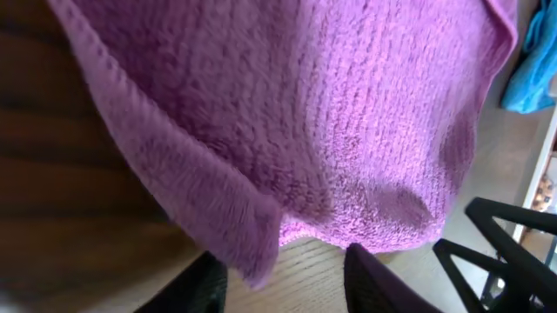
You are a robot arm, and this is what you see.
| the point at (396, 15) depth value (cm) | 13.9 |
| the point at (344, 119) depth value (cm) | 13.2 |
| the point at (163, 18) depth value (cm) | 7.3 |
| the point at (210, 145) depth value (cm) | 8.9 |
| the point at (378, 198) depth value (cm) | 16.0 |
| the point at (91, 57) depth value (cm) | 6.4 |
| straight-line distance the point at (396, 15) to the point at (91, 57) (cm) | 13.4 |
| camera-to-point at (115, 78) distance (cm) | 6.7 |
